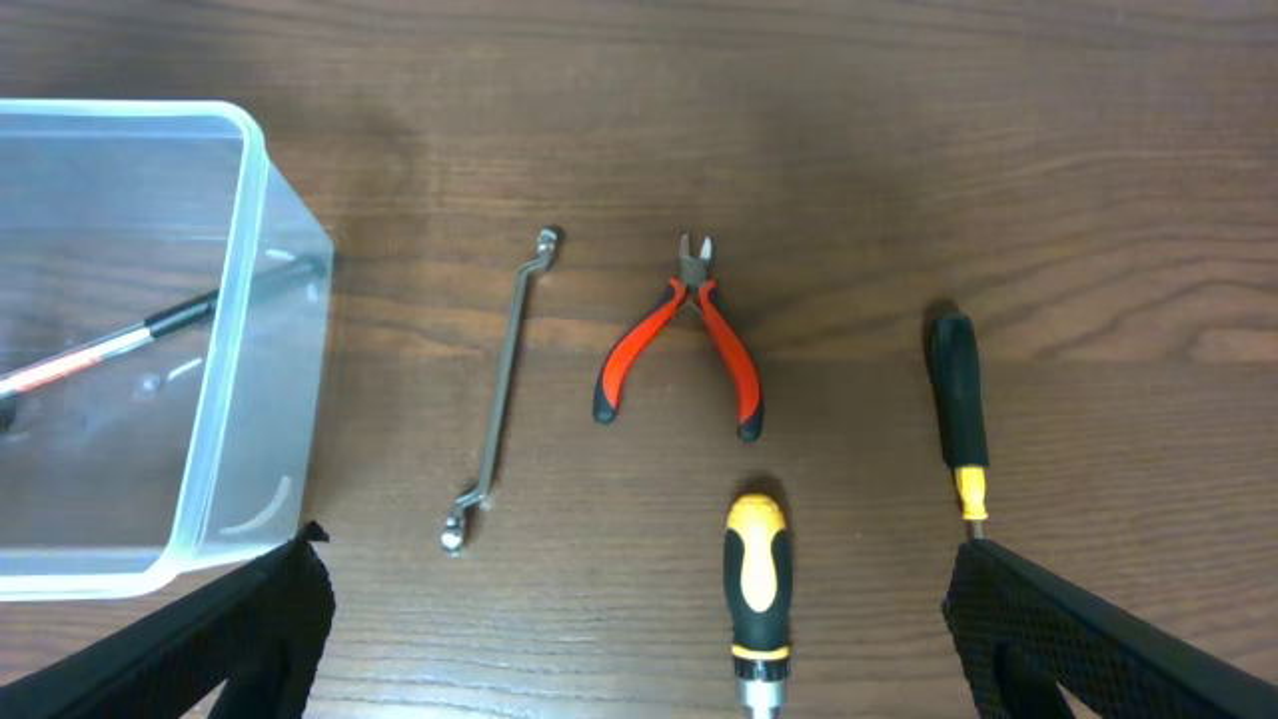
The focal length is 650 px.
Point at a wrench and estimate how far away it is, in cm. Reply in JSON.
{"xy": [454, 528], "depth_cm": 29.5}
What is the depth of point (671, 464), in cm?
31.3
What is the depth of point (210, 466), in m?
0.218
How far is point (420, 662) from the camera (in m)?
0.288
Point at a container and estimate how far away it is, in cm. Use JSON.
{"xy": [156, 442], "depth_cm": 31.3}
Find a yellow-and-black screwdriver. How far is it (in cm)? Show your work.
Position in the image: (755, 538)
Endpoints: (729, 606), (787, 606)
Size in pixels = 787 − 729 = 58 px
Physical size ≈ 2.4 cm
Distance from the camera = focal length × physical size / size in pixels = 650 × 2.4 / 58 = 26.9 cm
